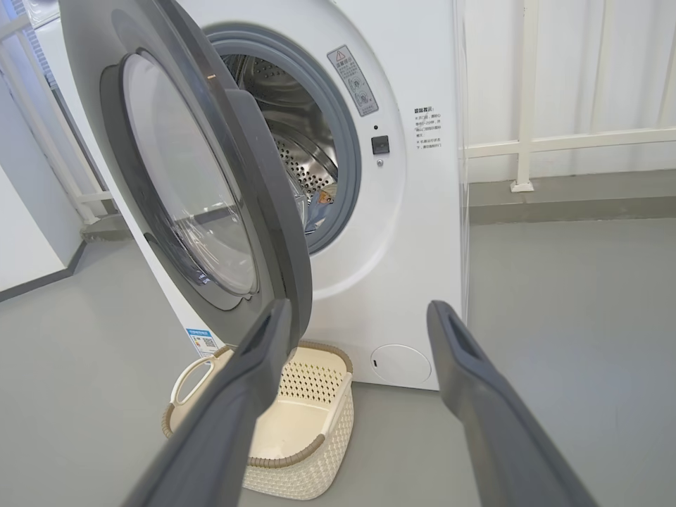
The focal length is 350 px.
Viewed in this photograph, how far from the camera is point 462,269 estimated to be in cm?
45.9

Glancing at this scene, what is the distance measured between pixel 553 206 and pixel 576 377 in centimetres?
55.4

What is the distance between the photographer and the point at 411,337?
0.530 m

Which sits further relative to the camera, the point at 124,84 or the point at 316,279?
the point at 316,279

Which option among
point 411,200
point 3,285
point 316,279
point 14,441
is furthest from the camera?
point 3,285

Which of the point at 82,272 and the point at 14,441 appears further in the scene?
the point at 82,272

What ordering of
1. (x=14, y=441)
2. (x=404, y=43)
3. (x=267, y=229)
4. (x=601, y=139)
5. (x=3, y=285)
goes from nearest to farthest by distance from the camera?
1. (x=267, y=229)
2. (x=404, y=43)
3. (x=14, y=441)
4. (x=601, y=139)
5. (x=3, y=285)

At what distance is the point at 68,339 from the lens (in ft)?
3.300

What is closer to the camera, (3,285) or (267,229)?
(267,229)

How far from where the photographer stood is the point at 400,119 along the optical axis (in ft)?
1.304

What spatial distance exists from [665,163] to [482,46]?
0.615 metres

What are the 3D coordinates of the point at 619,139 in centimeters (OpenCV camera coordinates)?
(76.3, -30.9, 89.2)

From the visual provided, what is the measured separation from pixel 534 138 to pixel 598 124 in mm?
165

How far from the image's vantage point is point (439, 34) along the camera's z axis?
1.116ft

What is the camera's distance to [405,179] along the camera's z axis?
423mm

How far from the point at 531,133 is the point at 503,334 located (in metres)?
0.598

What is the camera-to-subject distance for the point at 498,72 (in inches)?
35.75

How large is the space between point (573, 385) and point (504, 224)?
58.3cm

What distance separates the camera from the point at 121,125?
0.459 m

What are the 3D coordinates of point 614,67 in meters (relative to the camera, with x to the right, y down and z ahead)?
(0.701, -0.471, 0.826)

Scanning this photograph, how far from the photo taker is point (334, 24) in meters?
0.362

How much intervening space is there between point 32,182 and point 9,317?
0.500 metres

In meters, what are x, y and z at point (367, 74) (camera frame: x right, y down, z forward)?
(0.033, -0.202, 0.386)
